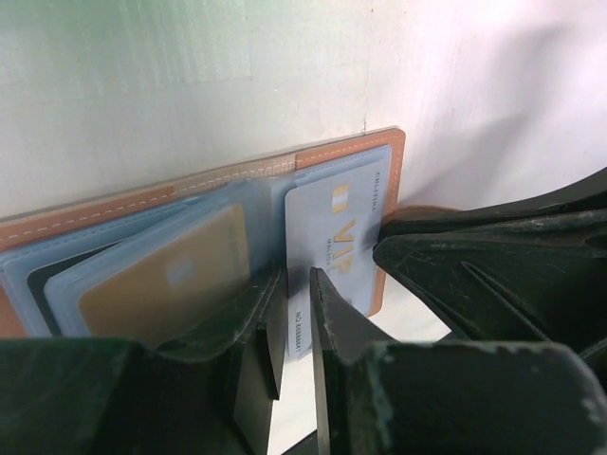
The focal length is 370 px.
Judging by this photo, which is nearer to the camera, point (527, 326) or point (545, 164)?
point (527, 326)

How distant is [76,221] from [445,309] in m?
0.13

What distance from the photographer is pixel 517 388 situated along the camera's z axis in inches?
1.23

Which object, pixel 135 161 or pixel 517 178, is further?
pixel 517 178

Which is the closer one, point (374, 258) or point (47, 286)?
point (47, 286)

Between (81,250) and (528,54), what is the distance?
0.728 feet

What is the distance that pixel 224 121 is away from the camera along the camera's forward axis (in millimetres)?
111

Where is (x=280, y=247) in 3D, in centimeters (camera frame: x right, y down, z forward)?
(-1.0, 0.6, 13.9)

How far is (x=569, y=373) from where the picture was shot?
3.3 cm

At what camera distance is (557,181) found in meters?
0.29

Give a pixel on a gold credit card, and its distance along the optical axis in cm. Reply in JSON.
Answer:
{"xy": [166, 281], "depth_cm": 11.2}

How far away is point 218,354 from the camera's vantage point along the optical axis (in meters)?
0.06

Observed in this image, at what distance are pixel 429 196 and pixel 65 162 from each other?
161 mm

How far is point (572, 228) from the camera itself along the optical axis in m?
0.13

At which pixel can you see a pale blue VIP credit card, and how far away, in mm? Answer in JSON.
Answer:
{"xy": [337, 227], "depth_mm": 150}

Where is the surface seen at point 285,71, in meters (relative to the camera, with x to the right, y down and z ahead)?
(-0.007, -0.050, 0.115)

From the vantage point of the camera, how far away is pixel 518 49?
0.18m

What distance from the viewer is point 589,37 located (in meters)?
0.22

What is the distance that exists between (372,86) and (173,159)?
0.258 feet
